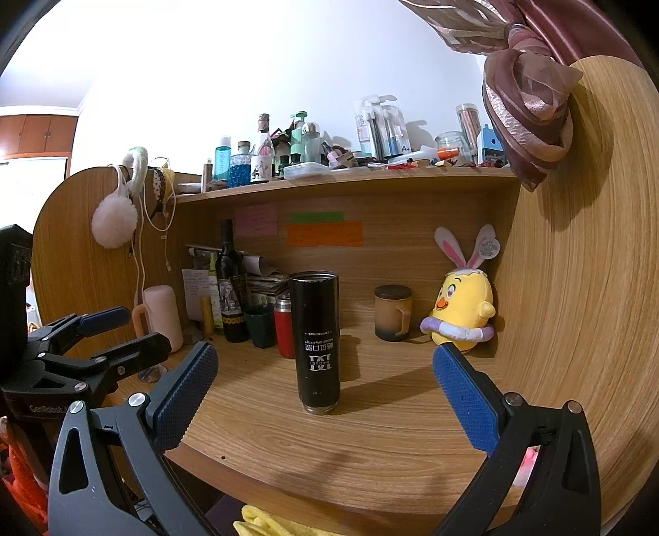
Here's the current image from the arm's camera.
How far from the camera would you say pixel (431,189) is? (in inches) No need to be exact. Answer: 20 inches
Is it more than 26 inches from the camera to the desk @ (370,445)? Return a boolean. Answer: false
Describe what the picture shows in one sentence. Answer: Black gripper jaws with blue pads face a wooden desk holding a black tumbler, a mug, bottles and a yellow plush chick with bunny ears, below a cluttered shelf.
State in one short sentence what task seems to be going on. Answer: The open gripper seems to be reaching toward the black tumbler, perhaps to pick it up.
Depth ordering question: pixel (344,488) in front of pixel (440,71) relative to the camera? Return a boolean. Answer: true
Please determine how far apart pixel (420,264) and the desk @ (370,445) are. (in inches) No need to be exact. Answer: 18 inches
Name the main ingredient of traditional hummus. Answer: Chickpeas
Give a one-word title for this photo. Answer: Tumbler
